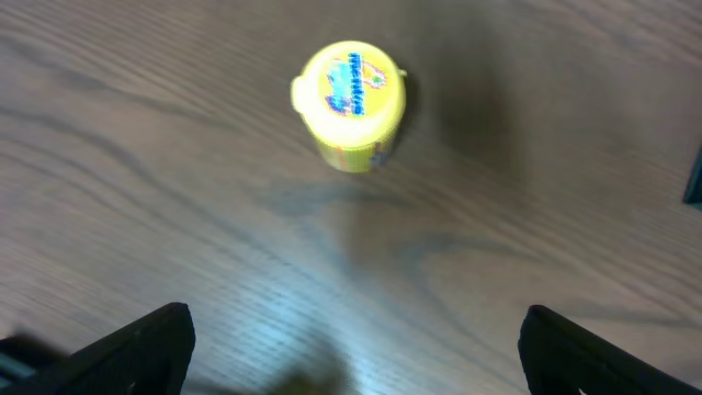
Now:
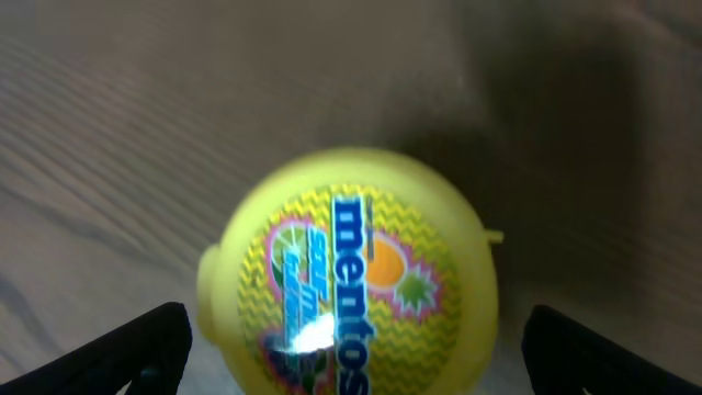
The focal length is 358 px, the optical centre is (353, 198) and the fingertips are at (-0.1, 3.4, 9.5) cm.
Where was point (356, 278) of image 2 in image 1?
[357, 76]
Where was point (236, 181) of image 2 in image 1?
[272, 74]
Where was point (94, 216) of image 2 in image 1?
[177, 99]
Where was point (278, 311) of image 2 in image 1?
[331, 87]
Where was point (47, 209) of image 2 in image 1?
[141, 98]
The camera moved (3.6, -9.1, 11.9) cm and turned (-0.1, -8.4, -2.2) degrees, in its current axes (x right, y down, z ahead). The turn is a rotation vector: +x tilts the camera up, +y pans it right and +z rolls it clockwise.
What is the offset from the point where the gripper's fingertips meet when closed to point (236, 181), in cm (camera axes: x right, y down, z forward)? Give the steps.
In image 1: (272, 74)
Lens distortion: small
Corrected for the turn = (272, 74) rotated by (0.1, 8.4, 2.2) degrees = (330, 74)
Parallax in y = 74 − 181 = -107 px
Pixels from centre = 74 − 198 = -124 px
Depth = (focal length × move down − pixels from centre × move ahead) ÷ parallax = (358 × (-9.1) − (-124) × 11.9) ÷ (-107) = (-3257.8 − (-1475.6)) ÷ (-107) = -1782.2 ÷ (-107) = 16.7 cm
Right of the camera = (x − centre x) × depth ÷ focal length = (236 − 353) × 16.7 ÷ 358 = -5.5 cm
Down from the camera = (y − centre y) × depth ÷ focal length = (181 − 198) × 16.7 ÷ 358 = -0.8 cm
From the fingertips = (right, down, depth) − fingertips = (-5.5, -0.8, 16.7) − (-0.1, 3.4, 9.5) = (-5.4, -4.2, 7.2) cm
Between the fingers? no
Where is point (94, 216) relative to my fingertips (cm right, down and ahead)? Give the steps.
In image 1: (177, 99)
Lens distortion: small
Corrected for the turn = (177, 99) rotated by (0.1, 8.4, 2.2) degrees = (242, 99)
Parallax in x = 242 − 94 = 148 px
Pixels from centre = 242 − 353 = -111 px
Depth = (focal length × move right − pixels from centre × move ahead) ÷ parallax = (358 × 3.6 − (-111) × 11.9) ÷ 148 = (1288.8 − (-1320.9)) ÷ 148 = 2609.7 ÷ 148 = 17.6 cm
Right of the camera ≈ -12.9 cm
Down from the camera ≈ 0.9 cm
From the fingertips = (right, down, depth) − fingertips = (-12.9, 0.9, 17.6) − (-0.1, 3.4, 9.5) = (-12.8, -2.5, 8.1) cm
Between the fingers? no
